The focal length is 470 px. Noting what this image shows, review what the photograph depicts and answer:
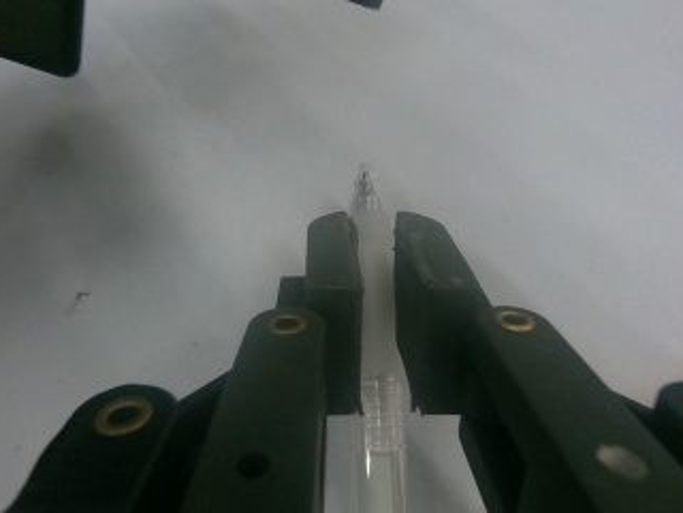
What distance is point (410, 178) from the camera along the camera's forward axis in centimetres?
14.3

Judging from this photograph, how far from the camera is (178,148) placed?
15.6 centimetres

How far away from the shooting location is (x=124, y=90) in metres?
0.173

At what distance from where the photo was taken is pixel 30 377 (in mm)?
117

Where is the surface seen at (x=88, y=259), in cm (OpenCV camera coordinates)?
(-7.4, 0.1, 13.5)

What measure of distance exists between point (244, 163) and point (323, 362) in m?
0.099

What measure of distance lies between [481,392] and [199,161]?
0.117 meters

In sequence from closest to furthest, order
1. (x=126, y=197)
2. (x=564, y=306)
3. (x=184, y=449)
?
1. (x=184, y=449)
2. (x=564, y=306)
3. (x=126, y=197)

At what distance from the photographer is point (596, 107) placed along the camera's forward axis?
154 millimetres

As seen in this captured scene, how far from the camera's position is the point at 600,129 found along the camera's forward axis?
14.9 centimetres

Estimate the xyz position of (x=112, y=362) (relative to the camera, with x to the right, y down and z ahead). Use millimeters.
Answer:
(-59, 27, 118)

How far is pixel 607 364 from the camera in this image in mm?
111

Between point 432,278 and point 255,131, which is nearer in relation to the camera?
point 432,278

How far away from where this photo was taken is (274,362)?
0.064m

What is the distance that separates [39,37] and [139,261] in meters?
0.060

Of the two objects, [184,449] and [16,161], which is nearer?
[184,449]

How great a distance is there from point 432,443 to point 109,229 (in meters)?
0.109

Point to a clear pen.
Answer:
(376, 321)
